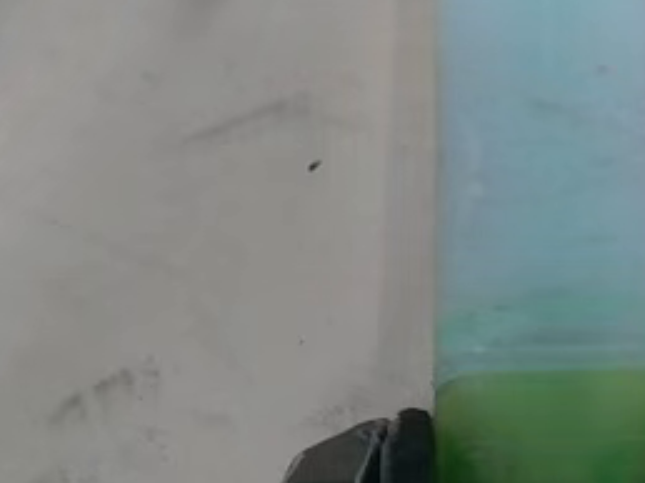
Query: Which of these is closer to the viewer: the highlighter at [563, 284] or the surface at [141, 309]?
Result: Pretty sure it's the highlighter at [563, 284].
